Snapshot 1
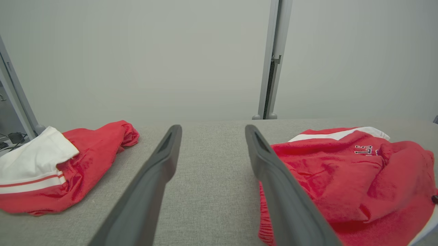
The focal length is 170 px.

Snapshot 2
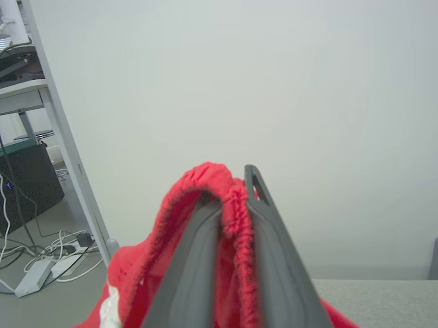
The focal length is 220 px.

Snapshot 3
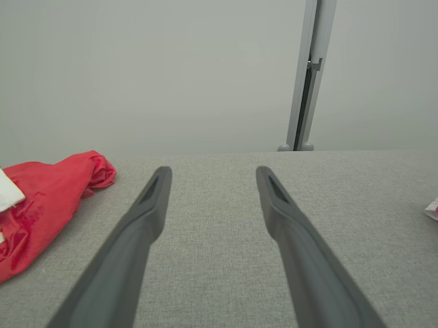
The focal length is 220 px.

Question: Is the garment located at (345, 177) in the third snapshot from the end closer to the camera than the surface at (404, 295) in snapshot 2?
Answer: yes

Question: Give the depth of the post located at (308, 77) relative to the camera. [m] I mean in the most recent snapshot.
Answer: 0.653 m

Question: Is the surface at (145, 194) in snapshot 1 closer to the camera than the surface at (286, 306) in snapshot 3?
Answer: yes

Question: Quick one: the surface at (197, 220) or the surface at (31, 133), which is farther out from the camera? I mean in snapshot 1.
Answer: the surface at (31, 133)

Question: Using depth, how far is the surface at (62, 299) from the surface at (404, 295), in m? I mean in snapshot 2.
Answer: 1.079 m

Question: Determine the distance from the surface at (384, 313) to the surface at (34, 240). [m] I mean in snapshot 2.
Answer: 1.580 m

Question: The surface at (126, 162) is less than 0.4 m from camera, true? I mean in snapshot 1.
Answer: yes

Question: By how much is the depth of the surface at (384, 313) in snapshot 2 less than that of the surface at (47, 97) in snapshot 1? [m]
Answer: 0.380 m

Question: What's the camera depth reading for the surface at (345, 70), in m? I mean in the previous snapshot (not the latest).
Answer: 0.431 m

